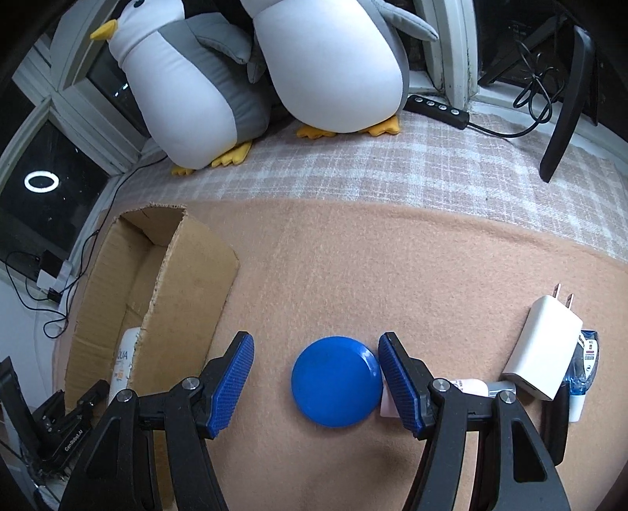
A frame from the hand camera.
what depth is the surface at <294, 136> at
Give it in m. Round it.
Close to 0.24 m.
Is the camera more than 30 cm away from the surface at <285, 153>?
No
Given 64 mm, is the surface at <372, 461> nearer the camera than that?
No
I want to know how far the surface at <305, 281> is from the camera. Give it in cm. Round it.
The surface at <305, 281> sits about 16 cm away.
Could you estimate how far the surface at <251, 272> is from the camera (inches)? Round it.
About 7 in from the camera.
